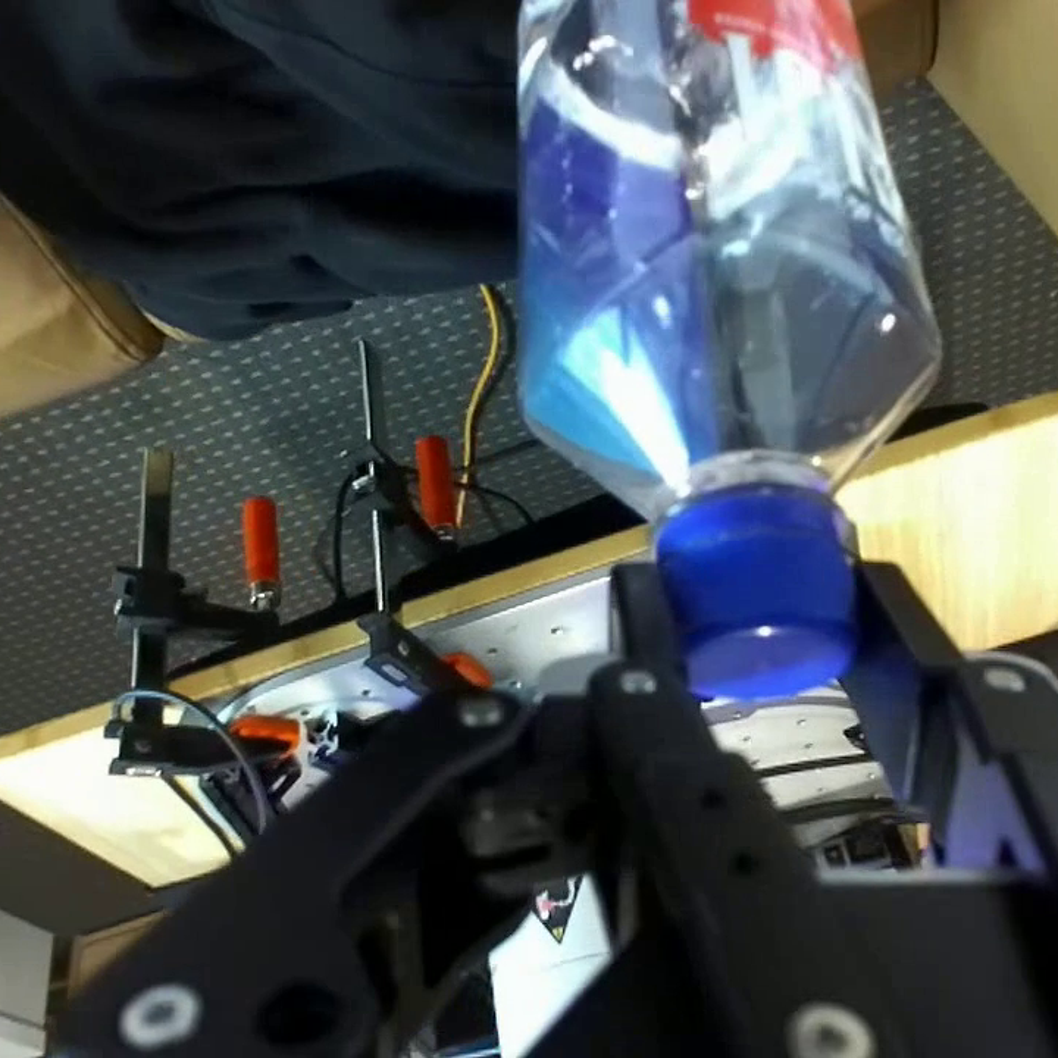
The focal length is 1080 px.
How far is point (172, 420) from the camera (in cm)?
142.9
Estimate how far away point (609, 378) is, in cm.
17.4
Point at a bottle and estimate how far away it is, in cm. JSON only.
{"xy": [725, 279], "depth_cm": 16.6}
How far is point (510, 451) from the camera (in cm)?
156.4
